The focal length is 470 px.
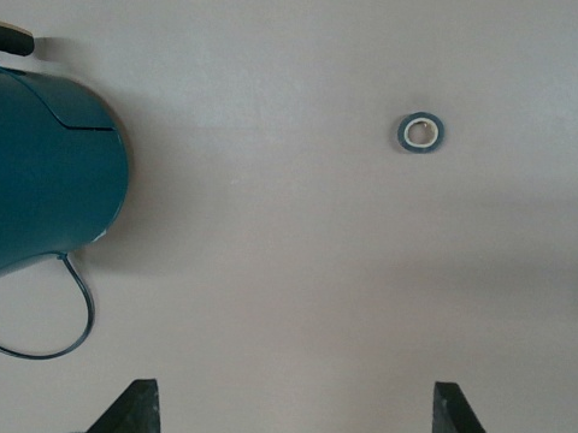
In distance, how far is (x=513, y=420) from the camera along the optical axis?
616 millimetres

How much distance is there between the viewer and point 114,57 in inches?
24.06

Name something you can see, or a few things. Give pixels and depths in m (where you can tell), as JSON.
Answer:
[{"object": "black tape ring", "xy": [418, 134]}, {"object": "large dark teal round container", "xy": [21, 177], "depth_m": 0.420}]

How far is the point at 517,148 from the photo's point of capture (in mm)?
564

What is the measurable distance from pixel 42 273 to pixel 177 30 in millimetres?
378

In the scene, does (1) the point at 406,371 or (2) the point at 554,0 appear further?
(1) the point at 406,371

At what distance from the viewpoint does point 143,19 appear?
0.599 meters

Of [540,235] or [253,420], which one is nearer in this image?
[540,235]

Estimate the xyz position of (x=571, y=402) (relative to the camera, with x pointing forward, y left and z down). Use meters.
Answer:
(0.601, -0.390, 0.257)

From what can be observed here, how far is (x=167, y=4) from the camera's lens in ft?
1.944

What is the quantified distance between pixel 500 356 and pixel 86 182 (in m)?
0.560

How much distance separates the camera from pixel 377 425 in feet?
2.106

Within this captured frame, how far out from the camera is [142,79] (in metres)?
0.611

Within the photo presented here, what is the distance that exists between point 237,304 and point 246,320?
0.082 ft

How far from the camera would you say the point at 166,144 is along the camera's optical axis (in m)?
0.620

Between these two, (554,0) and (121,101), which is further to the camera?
(121,101)

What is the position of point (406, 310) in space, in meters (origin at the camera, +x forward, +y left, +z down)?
(0.612, -0.158, 0.127)

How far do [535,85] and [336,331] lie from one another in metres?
0.402
